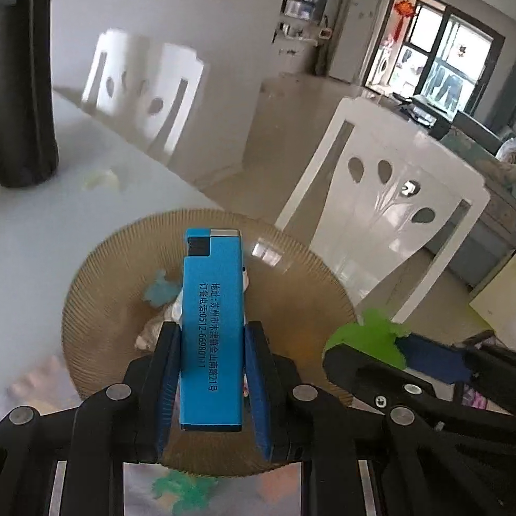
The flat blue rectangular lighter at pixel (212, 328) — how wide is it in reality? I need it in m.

0.021 m

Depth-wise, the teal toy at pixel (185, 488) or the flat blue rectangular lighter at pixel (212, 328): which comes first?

the flat blue rectangular lighter

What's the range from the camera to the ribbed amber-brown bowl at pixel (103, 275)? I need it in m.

0.289 m

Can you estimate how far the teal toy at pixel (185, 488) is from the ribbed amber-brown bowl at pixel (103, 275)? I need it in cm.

20.3 cm

